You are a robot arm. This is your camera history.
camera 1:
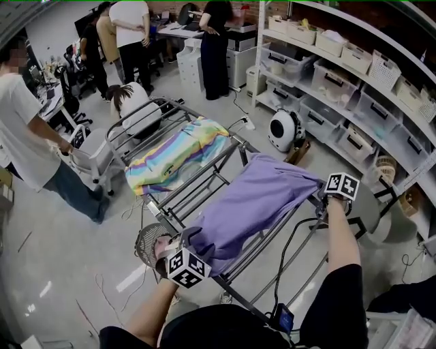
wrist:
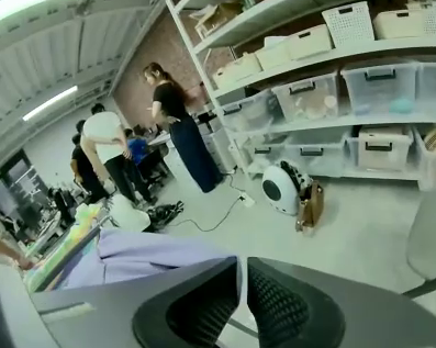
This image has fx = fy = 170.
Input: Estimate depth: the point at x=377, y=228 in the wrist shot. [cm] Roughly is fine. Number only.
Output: 72
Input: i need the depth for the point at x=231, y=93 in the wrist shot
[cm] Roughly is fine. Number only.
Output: 113
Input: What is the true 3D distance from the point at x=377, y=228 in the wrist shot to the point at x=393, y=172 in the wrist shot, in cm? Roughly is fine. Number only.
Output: 41
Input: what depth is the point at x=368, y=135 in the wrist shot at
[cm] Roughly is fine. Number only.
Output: 77
